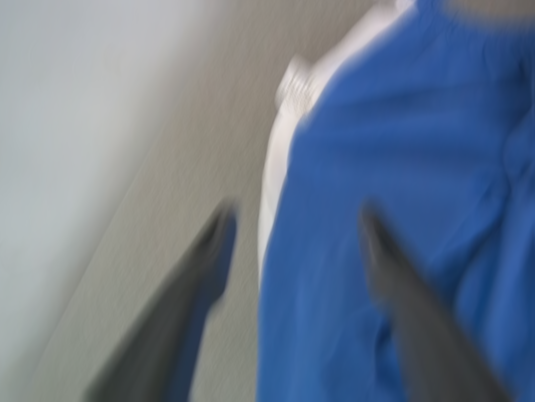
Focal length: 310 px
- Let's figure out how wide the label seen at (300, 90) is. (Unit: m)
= 0.023
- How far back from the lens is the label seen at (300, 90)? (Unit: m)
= 0.213
